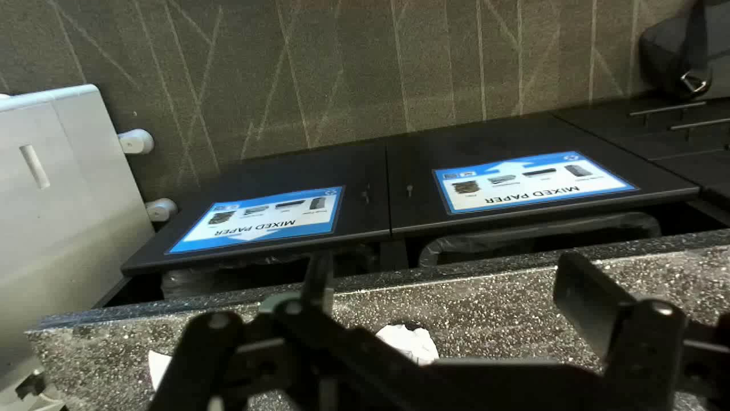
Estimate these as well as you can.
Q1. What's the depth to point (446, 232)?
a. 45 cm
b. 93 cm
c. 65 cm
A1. c.

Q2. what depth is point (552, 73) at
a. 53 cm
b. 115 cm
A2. b.

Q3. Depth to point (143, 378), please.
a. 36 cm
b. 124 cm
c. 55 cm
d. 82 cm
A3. c.

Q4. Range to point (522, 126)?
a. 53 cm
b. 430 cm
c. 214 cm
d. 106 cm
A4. d.

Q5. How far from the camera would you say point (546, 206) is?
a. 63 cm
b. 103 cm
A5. a.

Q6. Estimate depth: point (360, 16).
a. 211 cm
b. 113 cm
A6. b.

